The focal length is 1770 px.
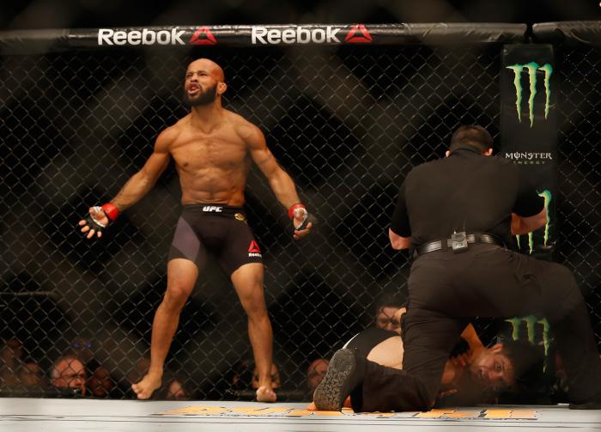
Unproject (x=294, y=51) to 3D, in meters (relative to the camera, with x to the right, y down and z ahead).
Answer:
(-0.03, -0.75, 8.09)

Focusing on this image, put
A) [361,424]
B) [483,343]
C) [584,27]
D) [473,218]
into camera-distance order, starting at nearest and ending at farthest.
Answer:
[361,424], [473,218], [584,27], [483,343]

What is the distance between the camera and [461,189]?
502cm

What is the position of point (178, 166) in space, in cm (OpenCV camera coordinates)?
(-46, -19, 662)

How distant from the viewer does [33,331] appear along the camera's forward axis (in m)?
8.20

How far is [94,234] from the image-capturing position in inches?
277

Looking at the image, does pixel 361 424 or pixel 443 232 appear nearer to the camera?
pixel 361 424

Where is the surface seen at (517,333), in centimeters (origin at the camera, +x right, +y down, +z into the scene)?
(72, 39, 587)

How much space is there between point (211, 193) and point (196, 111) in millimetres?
322

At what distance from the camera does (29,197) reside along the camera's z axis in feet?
27.3

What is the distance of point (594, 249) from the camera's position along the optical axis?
7906 millimetres

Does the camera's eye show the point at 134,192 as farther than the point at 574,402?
Yes

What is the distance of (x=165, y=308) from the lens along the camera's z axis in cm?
616

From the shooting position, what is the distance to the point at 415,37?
6.30m

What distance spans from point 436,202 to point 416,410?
0.63m

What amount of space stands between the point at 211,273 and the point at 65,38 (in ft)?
5.30

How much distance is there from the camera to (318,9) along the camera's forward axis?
7977 millimetres

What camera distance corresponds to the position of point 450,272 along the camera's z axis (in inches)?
189

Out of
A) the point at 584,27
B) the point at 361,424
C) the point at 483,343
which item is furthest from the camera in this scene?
the point at 483,343

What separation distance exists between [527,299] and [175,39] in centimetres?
221

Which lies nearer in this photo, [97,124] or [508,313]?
[508,313]

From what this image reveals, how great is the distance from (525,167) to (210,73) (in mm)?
1263

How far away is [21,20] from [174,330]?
96.4 inches
